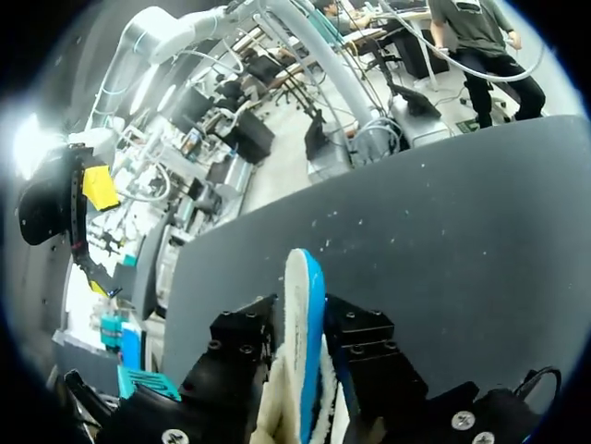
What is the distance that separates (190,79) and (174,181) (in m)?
3.094

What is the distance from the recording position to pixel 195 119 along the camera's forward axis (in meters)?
1.691

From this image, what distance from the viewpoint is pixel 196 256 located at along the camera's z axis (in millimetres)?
451

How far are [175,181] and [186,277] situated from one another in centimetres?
378.4

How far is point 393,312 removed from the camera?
0.150 meters

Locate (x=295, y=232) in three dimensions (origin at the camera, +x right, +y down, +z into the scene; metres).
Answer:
(-0.008, 0.007, 0.269)

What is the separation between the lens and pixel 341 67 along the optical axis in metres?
0.610

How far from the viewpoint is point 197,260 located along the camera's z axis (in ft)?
1.430

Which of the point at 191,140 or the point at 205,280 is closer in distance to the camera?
the point at 205,280

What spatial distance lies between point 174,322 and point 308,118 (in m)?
2.231

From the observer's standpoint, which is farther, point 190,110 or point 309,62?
point 190,110

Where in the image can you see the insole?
(295,278)

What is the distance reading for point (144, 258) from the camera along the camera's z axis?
1201 mm

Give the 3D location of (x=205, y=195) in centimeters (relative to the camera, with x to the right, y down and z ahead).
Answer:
(-113.1, -37.5, 210.3)

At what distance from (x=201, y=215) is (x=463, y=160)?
9.354ft

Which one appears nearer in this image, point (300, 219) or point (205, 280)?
point (300, 219)

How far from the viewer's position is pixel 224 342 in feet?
0.225

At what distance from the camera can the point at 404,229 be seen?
177 mm
